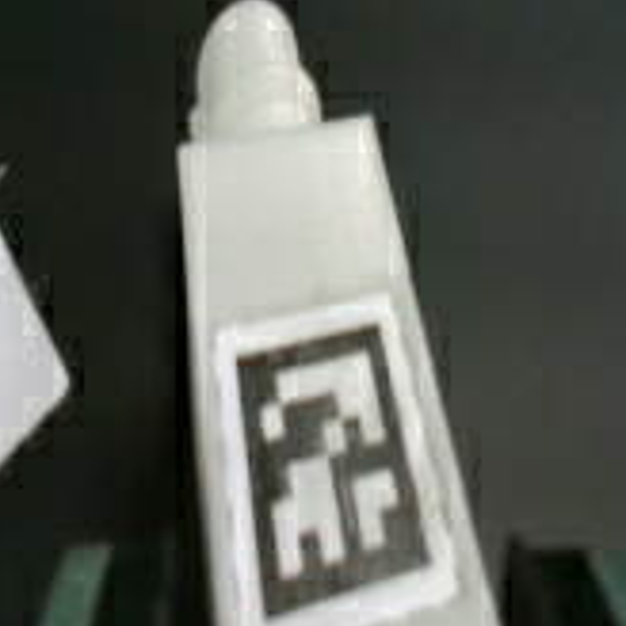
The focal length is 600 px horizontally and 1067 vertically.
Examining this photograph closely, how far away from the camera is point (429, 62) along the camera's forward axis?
14.8 centimetres

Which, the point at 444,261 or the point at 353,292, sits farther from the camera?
the point at 444,261

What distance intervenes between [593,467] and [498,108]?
0.06 meters

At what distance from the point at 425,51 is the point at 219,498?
102mm

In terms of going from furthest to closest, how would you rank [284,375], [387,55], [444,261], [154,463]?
1. [387,55]
2. [444,261]
3. [154,463]
4. [284,375]

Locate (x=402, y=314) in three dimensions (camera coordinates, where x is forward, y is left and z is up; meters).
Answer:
(0.080, -0.012, 0.000)

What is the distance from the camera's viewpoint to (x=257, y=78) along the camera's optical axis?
0.10 meters

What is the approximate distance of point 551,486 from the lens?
0.11 metres

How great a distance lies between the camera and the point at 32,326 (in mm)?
109

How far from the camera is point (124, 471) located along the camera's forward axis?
102 mm

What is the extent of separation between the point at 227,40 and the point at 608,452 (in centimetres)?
8.1

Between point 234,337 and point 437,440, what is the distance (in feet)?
0.09

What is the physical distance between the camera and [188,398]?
0.355 feet

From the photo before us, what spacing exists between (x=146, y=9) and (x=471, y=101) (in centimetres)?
7.9

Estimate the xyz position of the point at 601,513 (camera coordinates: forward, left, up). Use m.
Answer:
(0.109, -0.051, -0.020)

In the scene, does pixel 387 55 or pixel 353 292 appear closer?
pixel 353 292

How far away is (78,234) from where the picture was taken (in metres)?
0.12

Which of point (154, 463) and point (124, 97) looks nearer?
point (154, 463)

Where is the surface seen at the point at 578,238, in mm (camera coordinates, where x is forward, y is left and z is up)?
(132, -58, 9)

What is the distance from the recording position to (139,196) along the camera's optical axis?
12.3 cm

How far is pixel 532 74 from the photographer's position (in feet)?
0.49

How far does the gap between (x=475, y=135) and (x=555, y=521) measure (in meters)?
0.06

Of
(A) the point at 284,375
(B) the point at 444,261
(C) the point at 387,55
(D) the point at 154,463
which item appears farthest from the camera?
(C) the point at 387,55
